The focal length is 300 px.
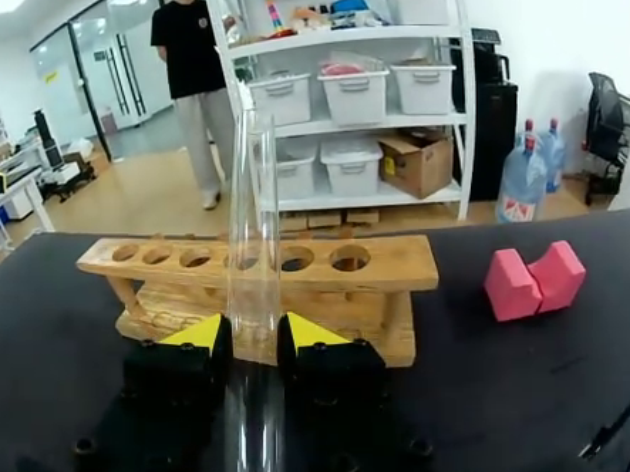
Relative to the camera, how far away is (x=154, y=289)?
24.9 centimetres

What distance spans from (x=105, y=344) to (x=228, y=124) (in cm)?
181.1

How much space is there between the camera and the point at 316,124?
1319 millimetres

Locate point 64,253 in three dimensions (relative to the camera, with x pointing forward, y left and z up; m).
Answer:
(0.330, 0.363, -0.037)

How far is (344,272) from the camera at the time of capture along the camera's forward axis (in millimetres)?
148

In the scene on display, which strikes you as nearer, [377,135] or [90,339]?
[90,339]

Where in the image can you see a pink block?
(529, 283)

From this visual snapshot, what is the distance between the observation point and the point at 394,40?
4.716 ft

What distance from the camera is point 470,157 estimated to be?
1349mm

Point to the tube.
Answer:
[251, 204]

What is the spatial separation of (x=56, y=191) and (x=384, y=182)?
3803 millimetres

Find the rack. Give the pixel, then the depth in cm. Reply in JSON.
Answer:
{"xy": [376, 262], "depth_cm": 15.2}

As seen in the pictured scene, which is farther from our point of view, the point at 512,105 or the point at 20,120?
the point at 20,120

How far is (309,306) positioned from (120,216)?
8.160ft

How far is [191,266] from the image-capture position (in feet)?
0.577

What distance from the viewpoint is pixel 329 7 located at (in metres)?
1.253

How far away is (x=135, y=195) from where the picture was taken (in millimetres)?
2422

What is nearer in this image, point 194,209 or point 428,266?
point 428,266

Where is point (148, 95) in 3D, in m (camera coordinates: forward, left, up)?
(3.131, 2.099, 1.802)

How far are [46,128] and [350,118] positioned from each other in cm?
378.9
